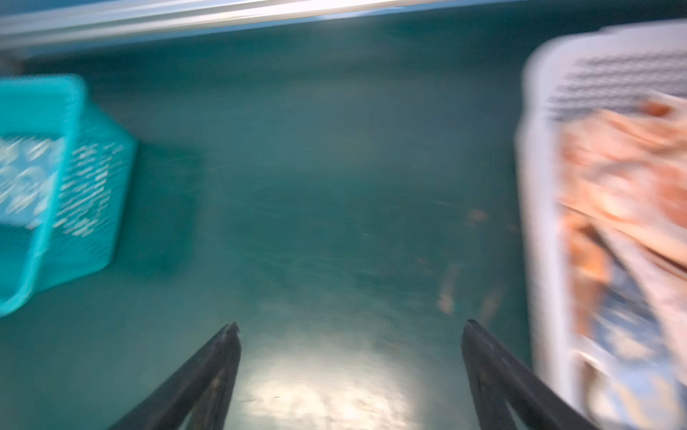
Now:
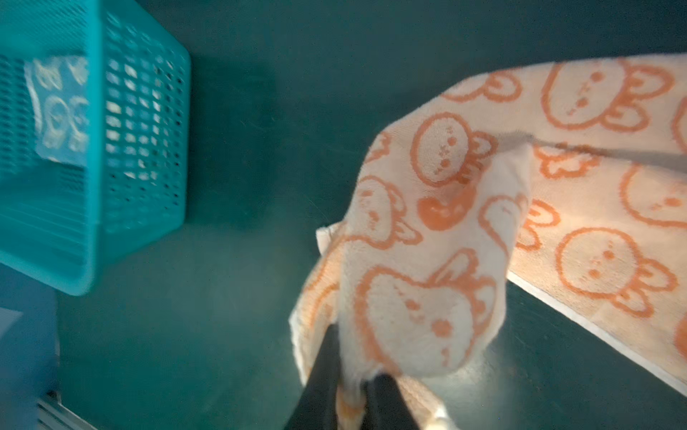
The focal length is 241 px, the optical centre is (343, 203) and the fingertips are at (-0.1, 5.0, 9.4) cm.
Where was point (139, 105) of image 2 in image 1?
[84, 178]
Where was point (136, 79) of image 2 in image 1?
[86, 159]
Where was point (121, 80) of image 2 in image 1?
[75, 160]
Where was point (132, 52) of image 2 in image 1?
[87, 141]
